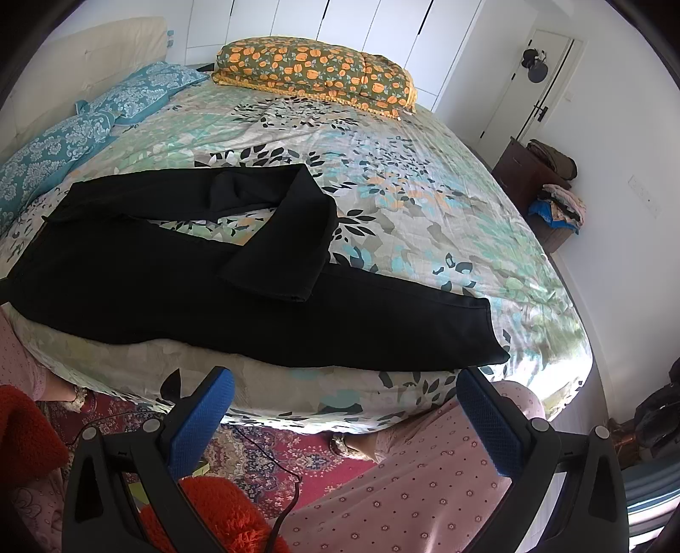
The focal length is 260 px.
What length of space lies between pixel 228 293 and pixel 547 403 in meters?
0.65

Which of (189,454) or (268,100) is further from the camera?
(268,100)

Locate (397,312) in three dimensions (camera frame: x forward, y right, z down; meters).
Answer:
(0.353, 0.073, 0.027)

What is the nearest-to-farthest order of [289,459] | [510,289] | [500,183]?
[510,289] < [289,459] < [500,183]

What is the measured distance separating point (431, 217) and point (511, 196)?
159.1 centimetres

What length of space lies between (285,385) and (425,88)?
8.462ft

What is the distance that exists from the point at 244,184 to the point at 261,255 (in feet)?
0.63

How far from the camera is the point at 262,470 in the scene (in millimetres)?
534

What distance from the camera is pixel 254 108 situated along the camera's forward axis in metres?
0.78

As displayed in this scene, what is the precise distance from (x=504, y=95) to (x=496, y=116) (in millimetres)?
313

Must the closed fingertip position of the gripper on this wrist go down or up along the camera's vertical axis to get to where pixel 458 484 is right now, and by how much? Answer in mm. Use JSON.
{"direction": "down", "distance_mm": 110}

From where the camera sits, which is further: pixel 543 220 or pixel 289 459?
pixel 543 220

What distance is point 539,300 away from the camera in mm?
473

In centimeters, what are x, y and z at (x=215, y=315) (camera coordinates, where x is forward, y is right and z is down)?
(28.3, -15.2, 2.7)

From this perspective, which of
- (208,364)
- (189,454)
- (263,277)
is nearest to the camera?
(189,454)

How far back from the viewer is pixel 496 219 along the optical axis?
2.094ft

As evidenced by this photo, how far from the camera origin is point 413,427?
31.2 cm

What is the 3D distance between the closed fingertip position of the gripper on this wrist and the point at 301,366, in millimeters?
163

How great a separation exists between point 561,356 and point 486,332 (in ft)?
0.71

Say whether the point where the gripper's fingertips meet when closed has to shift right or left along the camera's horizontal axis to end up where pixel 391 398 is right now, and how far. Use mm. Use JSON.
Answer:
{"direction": "right", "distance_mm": 56}

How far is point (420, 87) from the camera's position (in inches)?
68.68

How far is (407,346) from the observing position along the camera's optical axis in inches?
12.81

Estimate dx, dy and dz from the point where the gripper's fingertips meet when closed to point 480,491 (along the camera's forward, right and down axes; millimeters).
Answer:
(4, 102, 113)

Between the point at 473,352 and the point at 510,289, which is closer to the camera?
the point at 473,352

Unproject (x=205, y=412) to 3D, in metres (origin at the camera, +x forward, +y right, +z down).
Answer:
(0.081, -0.052, 0.045)

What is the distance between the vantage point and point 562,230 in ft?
4.43

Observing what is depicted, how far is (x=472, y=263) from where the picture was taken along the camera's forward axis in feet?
1.59
